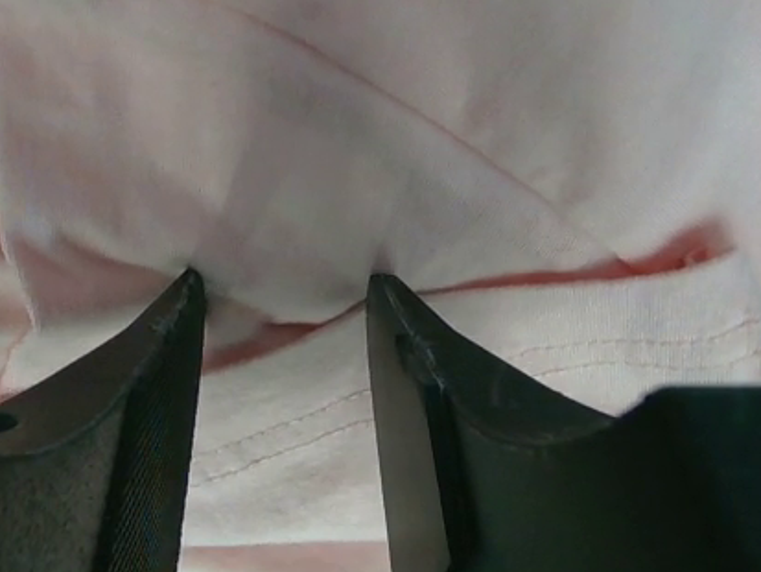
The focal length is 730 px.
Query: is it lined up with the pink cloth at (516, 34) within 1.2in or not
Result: Nope
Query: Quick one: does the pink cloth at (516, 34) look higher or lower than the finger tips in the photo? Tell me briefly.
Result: In the photo, the pink cloth at (516, 34) appears higher than the finger tips.
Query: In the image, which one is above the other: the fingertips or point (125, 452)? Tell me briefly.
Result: The fingertips appear above point (125, 452) in the image.
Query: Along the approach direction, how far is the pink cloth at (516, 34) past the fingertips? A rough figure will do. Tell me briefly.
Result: The along-axis distance from the fingertips to the pink cloth at (516, 34) works out to 1in.
